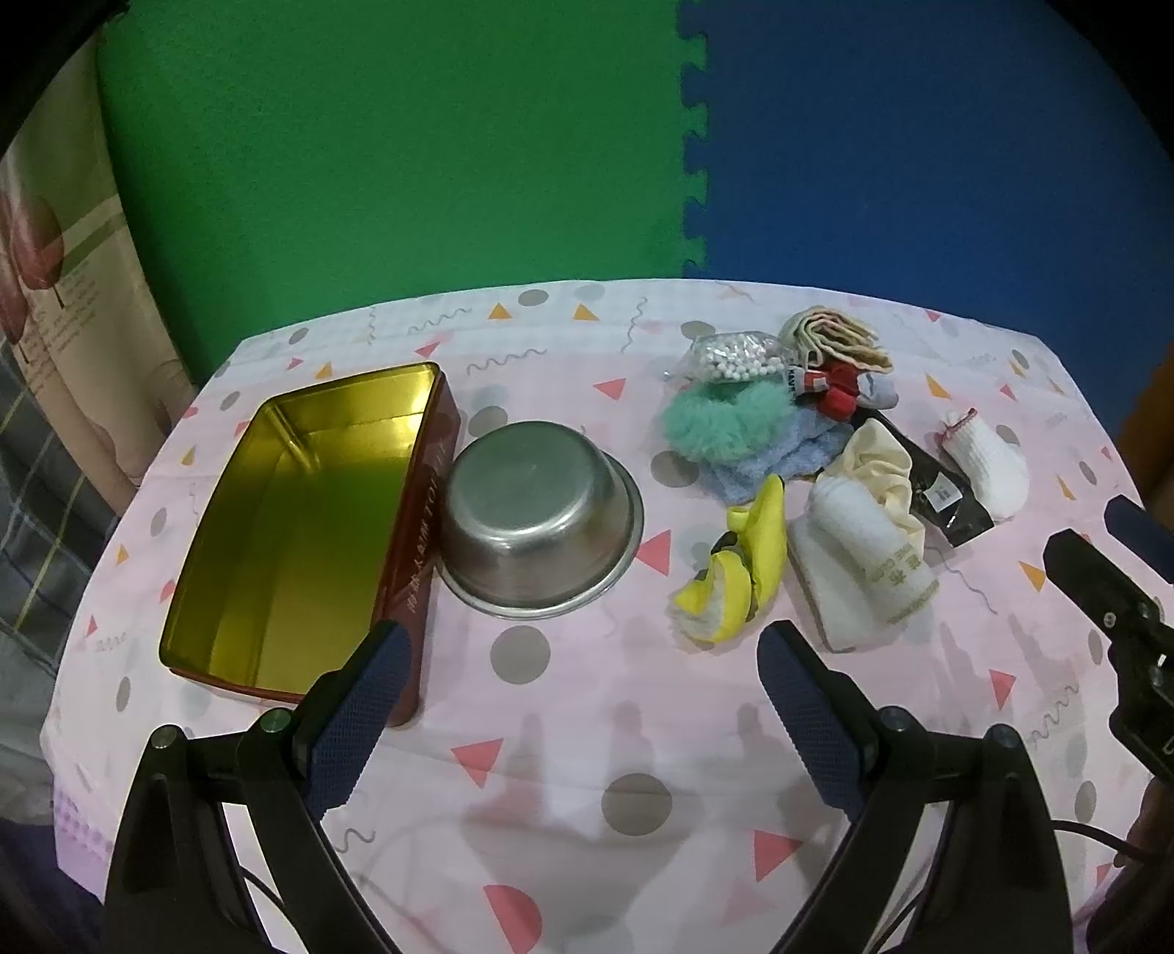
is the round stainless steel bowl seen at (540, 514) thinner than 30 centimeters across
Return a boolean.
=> true
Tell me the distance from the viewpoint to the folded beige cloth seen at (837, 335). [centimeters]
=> about 24.3 centimeters
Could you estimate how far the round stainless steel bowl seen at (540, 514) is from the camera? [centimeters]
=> about 22.5 centimeters
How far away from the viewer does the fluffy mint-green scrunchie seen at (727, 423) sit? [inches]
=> about 9.3 inches
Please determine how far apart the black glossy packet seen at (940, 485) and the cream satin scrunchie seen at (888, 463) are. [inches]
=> about 1.7 inches
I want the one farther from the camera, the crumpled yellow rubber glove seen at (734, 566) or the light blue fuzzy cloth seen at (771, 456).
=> the light blue fuzzy cloth
